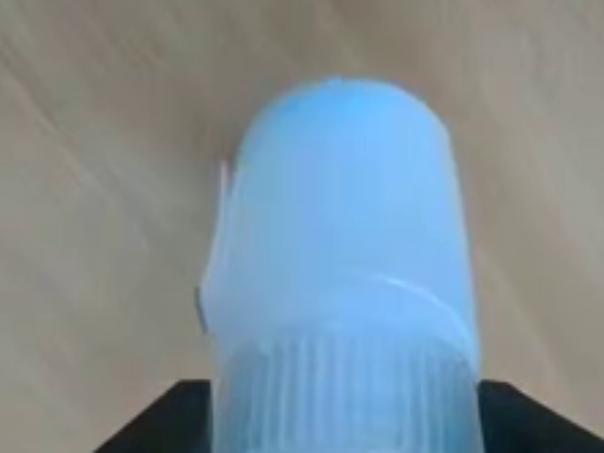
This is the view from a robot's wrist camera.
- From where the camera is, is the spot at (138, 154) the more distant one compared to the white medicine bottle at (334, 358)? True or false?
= true
